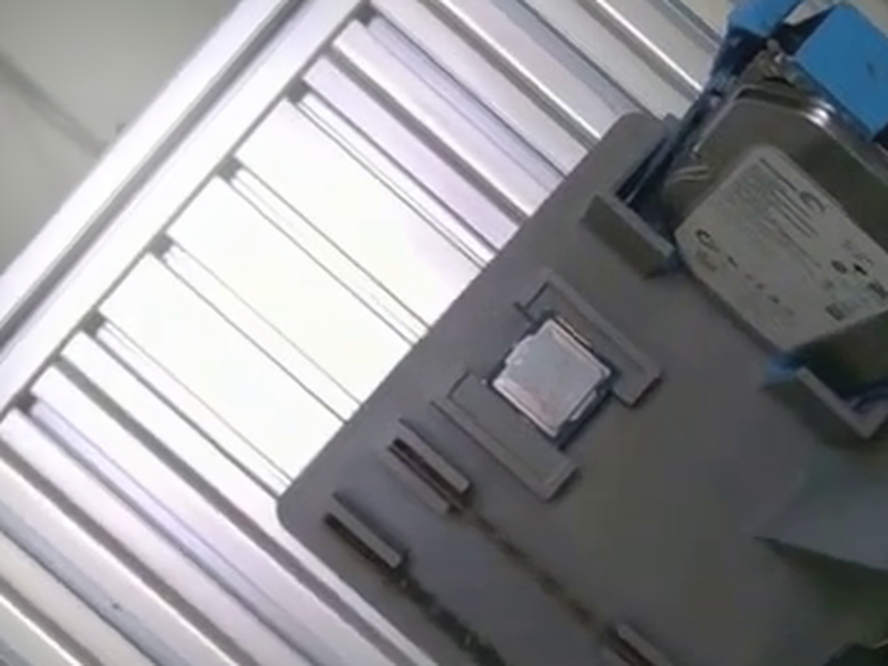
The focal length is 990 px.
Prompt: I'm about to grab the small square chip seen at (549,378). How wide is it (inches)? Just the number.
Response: 1.4

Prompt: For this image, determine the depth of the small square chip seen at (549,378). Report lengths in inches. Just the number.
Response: 14.0

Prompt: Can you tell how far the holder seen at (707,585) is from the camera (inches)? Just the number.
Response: 14.5

